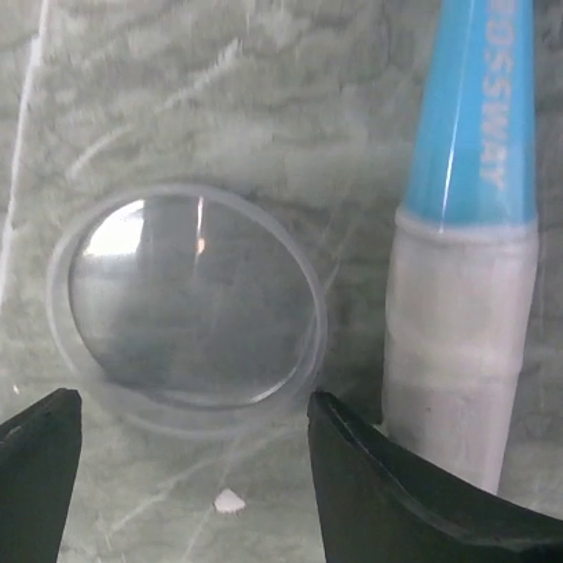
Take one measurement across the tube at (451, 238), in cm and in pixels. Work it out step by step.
True span ≈ 2.4 cm
Opposite edges: (397, 231), (538, 250)
Span in pixels = sqrt((538 - 397)^2 + (250 - 231)^2) = 142 px
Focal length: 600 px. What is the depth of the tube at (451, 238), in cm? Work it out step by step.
Depth = focal length * true span / span in pixels = 600 * 2.4 / 142 = 10.1 cm
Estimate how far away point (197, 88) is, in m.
0.120
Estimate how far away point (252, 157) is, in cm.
12.5
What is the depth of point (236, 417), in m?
0.159
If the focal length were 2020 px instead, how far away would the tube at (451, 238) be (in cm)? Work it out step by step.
Depth = focal length * true span / span in pixels = 2020 * 2.4 / 142 = 34.1 cm
